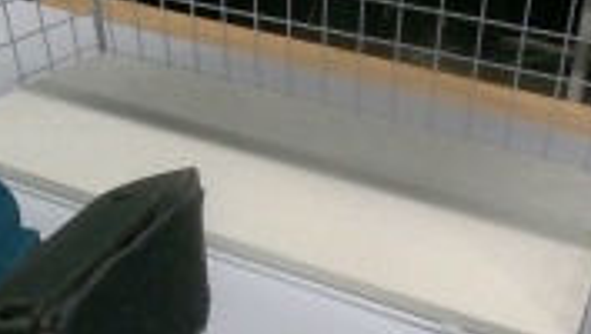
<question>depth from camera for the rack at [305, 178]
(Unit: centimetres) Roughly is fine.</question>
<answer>42 centimetres</answer>
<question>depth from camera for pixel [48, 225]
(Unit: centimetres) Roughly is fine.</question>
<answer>41 centimetres</answer>
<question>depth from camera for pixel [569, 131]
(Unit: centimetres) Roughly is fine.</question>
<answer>47 centimetres</answer>
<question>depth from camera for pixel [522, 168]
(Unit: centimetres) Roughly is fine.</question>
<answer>42 centimetres</answer>
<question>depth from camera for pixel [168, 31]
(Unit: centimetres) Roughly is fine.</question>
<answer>62 centimetres</answer>
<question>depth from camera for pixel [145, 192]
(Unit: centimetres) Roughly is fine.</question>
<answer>9 centimetres</answer>
